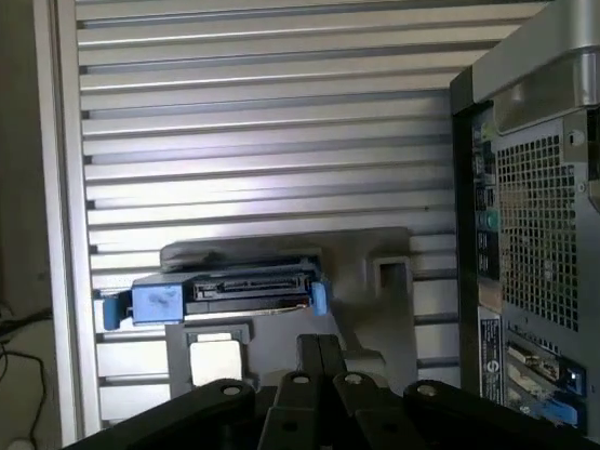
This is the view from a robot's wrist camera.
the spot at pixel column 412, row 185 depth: 37 centimeters.
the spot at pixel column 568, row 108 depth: 23 centimeters.
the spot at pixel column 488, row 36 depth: 37 centimeters.
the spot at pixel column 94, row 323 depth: 37 centimeters.
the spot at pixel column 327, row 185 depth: 37 centimeters.
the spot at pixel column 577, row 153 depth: 23 centimeters.
